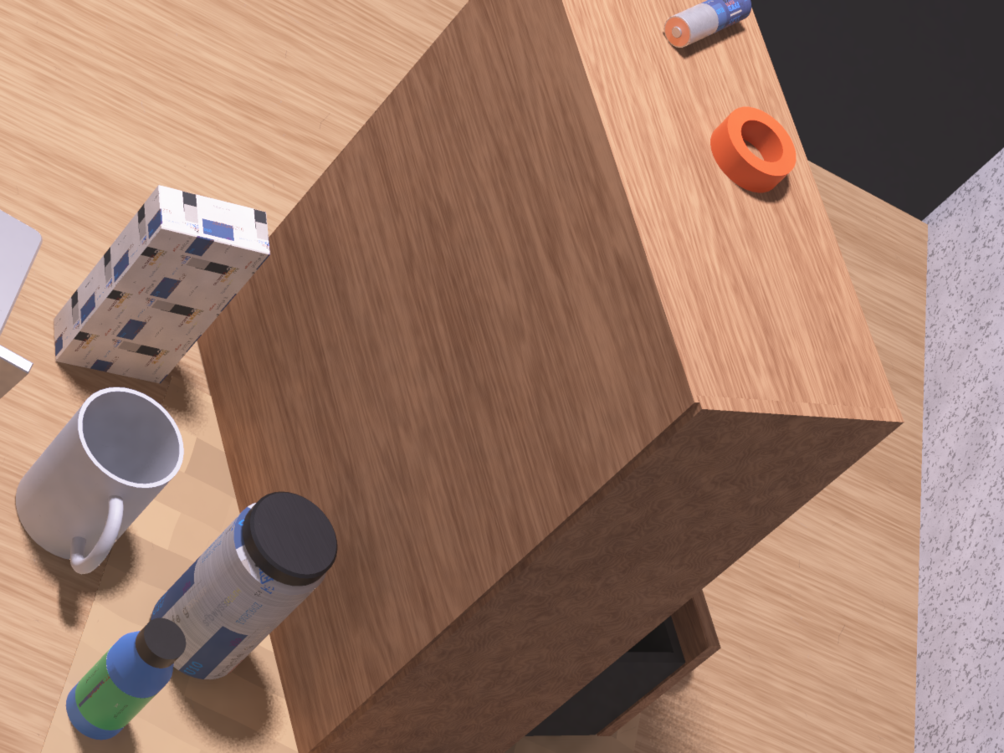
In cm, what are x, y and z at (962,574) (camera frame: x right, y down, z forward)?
(37.9, 16.3, 243.3)

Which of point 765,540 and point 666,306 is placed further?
point 765,540

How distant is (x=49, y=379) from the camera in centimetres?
211.3

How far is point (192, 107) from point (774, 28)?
5.480 feet

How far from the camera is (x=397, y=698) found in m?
1.985

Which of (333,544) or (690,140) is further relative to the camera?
(333,544)

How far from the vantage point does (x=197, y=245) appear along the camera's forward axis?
6.645ft

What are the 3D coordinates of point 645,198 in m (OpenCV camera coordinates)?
(0.087, -0.108, 1.789)

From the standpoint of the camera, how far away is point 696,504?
1834 millimetres

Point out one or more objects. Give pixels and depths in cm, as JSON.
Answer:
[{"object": "bottle", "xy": [125, 679], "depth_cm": 191.6}, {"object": "battery", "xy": [704, 20], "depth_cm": 188.0}]

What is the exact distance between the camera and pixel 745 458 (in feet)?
5.877

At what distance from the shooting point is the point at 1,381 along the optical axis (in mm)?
1894

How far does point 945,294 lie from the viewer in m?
2.670

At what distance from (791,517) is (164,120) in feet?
2.006

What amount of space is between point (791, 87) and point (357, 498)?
192.9 cm

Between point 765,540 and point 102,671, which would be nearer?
point 102,671

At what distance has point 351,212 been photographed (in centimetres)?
203.7

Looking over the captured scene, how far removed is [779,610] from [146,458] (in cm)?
59.5
